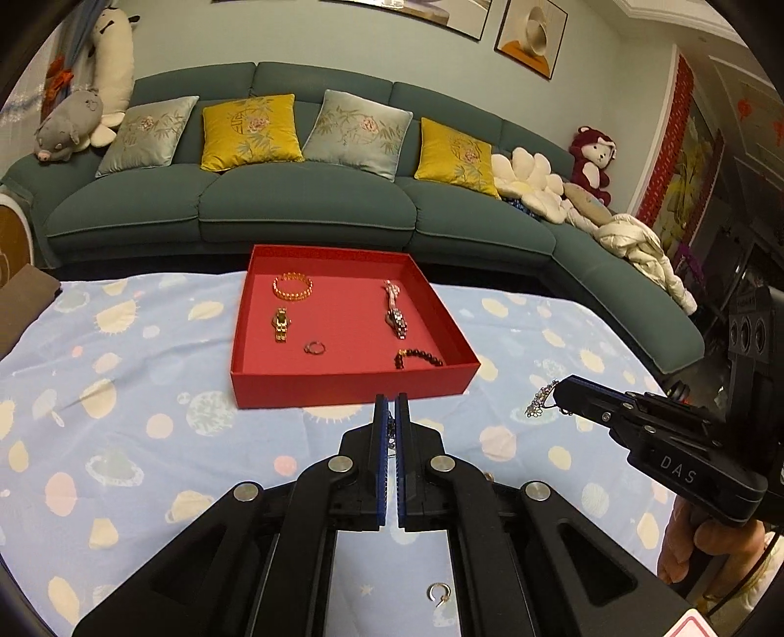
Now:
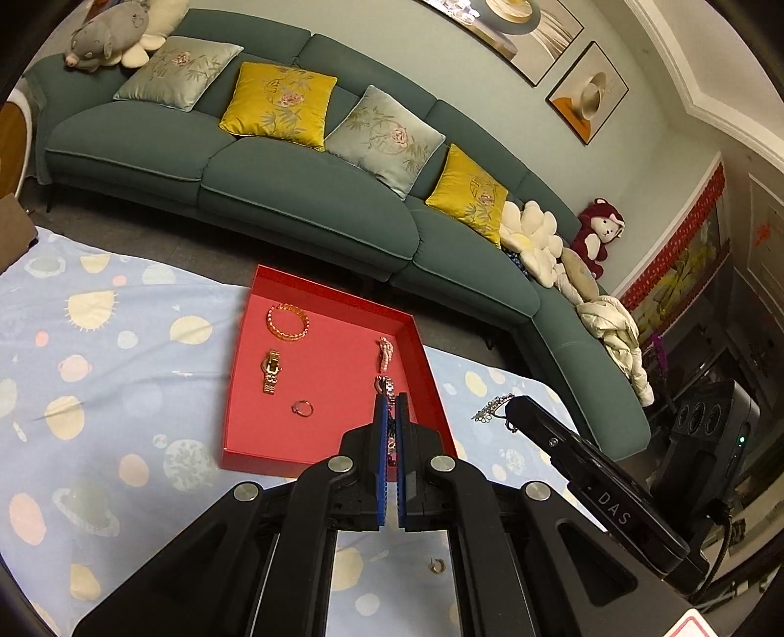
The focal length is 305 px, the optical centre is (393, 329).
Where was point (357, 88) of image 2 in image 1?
[316, 96]
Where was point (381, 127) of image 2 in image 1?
[349, 122]
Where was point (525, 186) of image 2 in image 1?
[506, 136]
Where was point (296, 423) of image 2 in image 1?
[309, 360]
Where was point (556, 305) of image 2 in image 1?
[571, 236]
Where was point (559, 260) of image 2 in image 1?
[564, 196]
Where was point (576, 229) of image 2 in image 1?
[571, 163]
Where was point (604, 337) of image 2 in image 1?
[628, 254]
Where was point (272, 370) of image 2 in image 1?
[281, 323]
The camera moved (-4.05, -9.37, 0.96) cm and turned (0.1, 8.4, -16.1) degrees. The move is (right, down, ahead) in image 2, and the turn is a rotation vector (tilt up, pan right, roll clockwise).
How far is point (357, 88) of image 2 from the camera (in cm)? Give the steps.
In image 1: (316, 96)
Lens distortion: too large to triangulate
Estimated depth ≈ 103.7 cm
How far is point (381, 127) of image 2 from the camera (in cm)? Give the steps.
In image 1: (349, 122)
Lens distortion: too large to triangulate
Estimated depth ≈ 101.7 cm
